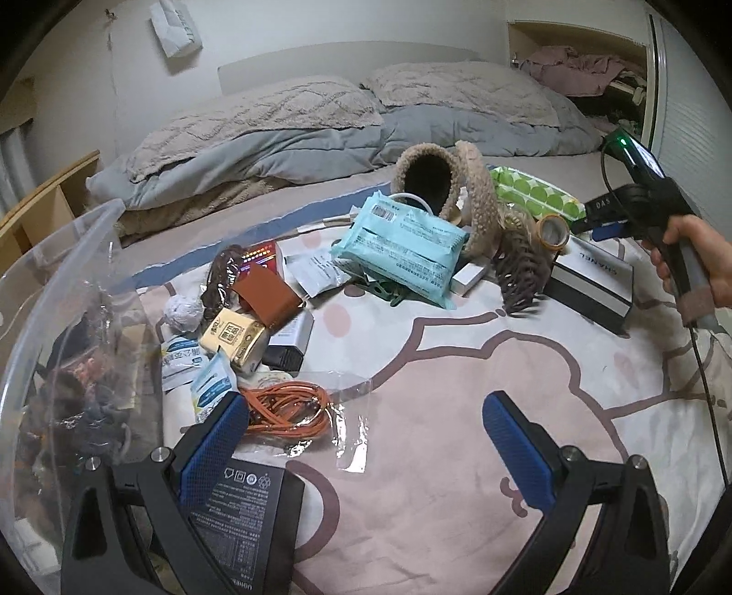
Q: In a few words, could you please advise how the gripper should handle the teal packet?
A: Grip gently, avoid tearing the wrapper
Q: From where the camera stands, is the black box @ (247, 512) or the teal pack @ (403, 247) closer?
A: The nearer one is the black box.
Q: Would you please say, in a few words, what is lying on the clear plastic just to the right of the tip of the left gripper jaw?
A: A coiled orange cable
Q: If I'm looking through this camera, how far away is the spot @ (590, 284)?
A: Close to 23.8 cm.
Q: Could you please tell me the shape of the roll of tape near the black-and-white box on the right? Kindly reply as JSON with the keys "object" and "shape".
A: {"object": "roll of tape", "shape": "ring"}
